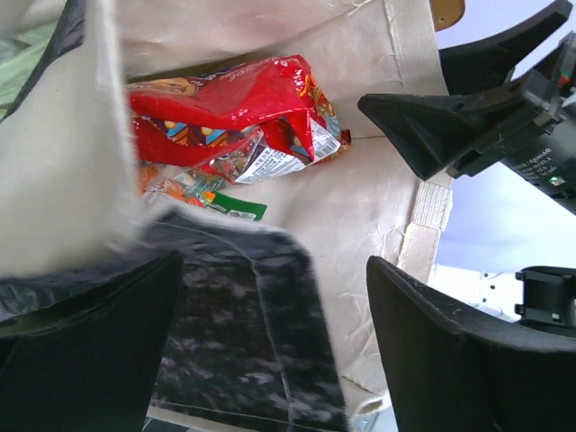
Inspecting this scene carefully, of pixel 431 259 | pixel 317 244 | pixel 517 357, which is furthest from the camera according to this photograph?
pixel 317 244

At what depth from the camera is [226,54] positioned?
0.987 ft

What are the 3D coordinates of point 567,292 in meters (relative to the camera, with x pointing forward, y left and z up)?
(0.447, -0.361, -0.095)

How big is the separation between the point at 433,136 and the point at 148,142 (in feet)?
0.65

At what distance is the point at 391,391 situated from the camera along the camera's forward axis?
0.12 m

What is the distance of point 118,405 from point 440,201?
0.28 m

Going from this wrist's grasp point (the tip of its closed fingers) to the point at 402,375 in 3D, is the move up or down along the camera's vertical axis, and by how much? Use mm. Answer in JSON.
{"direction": "down", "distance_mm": 29}

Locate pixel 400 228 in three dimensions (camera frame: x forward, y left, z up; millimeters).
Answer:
(302, -98, -8)

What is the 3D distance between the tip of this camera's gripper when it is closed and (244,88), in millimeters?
151

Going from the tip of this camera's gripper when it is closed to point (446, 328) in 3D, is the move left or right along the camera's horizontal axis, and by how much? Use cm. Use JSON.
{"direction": "right", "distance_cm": 4.0}

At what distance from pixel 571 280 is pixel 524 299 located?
6.1cm

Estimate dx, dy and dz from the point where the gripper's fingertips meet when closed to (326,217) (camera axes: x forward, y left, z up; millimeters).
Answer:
(185, -43, 19)

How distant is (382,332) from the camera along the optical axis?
0.13 metres

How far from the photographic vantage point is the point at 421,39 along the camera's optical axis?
10.21 inches

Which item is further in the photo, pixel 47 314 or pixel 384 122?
pixel 384 122

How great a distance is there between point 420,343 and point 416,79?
251 mm

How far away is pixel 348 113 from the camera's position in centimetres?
34.3

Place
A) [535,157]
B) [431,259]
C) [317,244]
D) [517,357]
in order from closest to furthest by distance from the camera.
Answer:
1. [517,357]
2. [535,157]
3. [431,259]
4. [317,244]

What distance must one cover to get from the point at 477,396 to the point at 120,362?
8.8cm

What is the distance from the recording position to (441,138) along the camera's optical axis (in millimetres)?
242

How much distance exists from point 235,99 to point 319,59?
10.7cm

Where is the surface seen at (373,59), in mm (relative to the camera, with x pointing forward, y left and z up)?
(285, -71, 129)

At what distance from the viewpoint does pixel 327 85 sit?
323 millimetres

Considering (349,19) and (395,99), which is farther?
(349,19)

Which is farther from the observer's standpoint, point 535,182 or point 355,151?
point 355,151

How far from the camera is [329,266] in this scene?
0.31 meters

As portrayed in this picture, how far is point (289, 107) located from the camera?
0.799 feet
